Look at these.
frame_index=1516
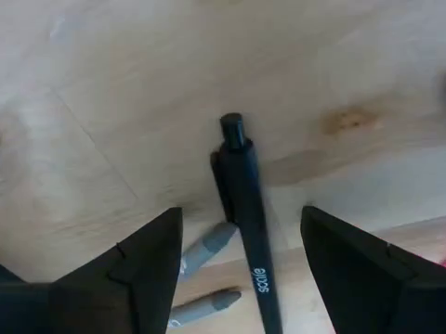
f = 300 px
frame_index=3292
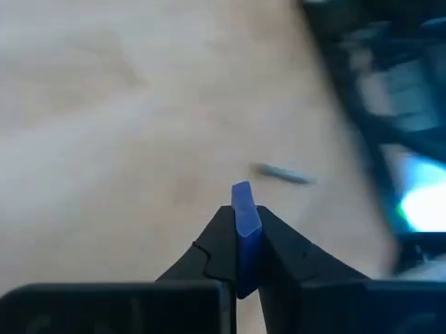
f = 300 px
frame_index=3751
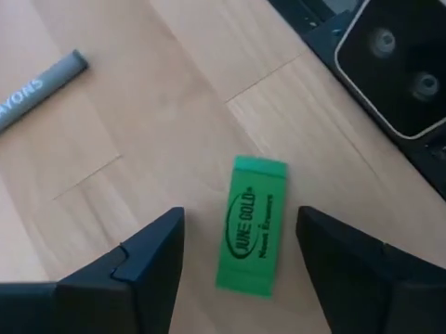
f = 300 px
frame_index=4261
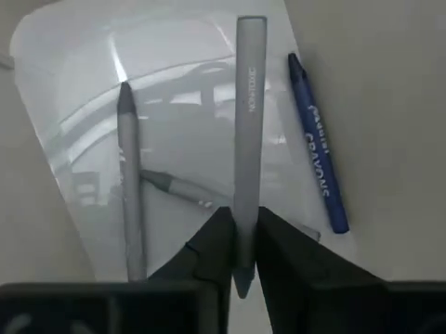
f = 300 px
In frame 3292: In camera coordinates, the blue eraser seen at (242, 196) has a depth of 112 mm.
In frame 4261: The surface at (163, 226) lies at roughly 136 mm from the camera.
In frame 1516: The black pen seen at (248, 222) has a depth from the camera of 107 mm.
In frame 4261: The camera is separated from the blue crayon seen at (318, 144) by 141 mm.
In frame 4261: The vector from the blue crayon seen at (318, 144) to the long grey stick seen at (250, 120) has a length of 72 mm.
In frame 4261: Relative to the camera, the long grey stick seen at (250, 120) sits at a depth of 80 mm.
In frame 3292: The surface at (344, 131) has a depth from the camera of 433 mm.
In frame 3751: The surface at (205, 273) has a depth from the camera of 101 mm.
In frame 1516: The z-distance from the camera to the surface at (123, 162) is 97 mm.
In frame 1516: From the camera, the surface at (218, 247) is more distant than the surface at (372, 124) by 25 mm.
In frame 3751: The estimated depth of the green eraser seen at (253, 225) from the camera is 102 mm.
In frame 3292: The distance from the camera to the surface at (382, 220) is 465 mm.
